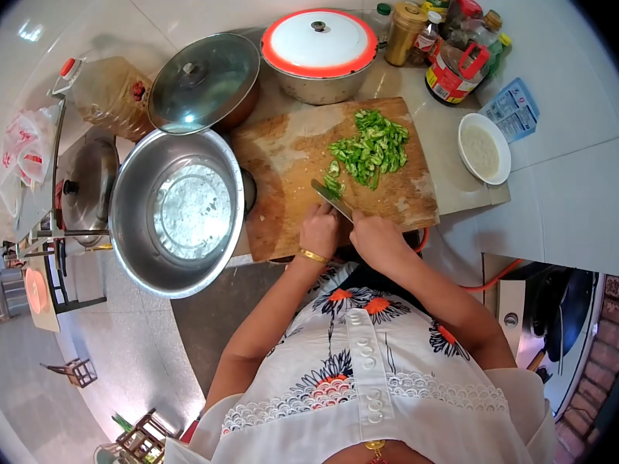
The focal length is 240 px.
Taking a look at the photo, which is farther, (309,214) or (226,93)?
(226,93)

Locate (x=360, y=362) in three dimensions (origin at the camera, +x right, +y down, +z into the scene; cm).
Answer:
(5.2, 12.9, 20.7)

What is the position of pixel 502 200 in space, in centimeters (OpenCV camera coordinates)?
(49.0, -8.0, 45.0)

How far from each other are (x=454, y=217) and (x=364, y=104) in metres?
0.560

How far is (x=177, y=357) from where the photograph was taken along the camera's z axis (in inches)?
46.74

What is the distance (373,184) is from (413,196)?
88 millimetres

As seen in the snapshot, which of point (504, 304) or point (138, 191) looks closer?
point (138, 191)

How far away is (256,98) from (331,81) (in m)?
0.192

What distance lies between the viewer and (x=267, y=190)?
18.16 inches

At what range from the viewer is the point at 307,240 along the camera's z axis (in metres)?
0.389

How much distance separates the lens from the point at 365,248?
0.334m

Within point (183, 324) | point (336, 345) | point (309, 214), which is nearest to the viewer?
point (336, 345)

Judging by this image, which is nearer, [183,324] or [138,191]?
[138,191]

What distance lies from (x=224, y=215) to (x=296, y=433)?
16.50 inches

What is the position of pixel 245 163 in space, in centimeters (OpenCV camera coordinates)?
(-13.0, -14.0, 45.9)

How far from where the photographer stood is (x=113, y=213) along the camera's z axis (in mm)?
393

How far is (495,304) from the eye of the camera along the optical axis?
0.585 m

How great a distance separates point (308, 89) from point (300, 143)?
112mm

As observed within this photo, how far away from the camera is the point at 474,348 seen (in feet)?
0.737

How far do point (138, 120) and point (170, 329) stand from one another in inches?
50.81

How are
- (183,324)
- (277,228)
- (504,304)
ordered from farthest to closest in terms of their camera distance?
(183,324) → (504,304) → (277,228)

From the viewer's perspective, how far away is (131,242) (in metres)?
0.445

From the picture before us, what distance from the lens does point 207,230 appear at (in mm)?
475
